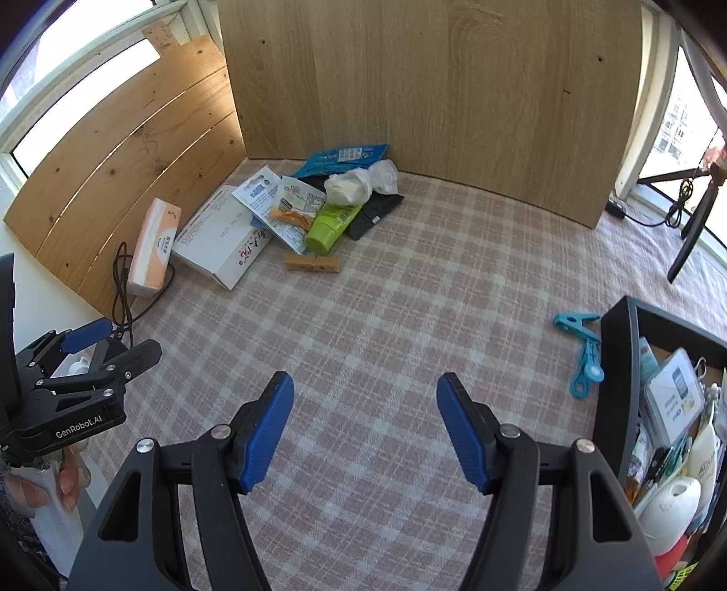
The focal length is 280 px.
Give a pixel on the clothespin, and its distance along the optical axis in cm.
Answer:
(312, 264), 29.4 cm

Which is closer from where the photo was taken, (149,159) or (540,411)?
(540,411)

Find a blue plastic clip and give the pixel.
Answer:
[584,353]

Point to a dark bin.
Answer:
(620,364)

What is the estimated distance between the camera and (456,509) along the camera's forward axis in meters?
0.167

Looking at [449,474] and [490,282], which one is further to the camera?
[490,282]

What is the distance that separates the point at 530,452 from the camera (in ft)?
0.199

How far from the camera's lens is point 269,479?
201 millimetres

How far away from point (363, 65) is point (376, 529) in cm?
45.9

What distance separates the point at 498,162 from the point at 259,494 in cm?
43.9

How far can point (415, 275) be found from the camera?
0.280 m

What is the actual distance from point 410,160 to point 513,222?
157 mm

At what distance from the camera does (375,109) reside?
0.946 feet

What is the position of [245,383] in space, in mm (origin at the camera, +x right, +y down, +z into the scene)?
(-116, 81, 253)

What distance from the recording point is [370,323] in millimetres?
263

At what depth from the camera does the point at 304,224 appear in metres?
0.298

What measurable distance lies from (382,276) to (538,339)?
170 millimetres

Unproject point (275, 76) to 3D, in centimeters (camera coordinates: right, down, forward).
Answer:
(-11.9, -30.9, 27.5)

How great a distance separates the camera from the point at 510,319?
0.785ft

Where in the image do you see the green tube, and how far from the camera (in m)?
(330, 225), 0.286 m

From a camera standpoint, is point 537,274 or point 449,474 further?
point 537,274
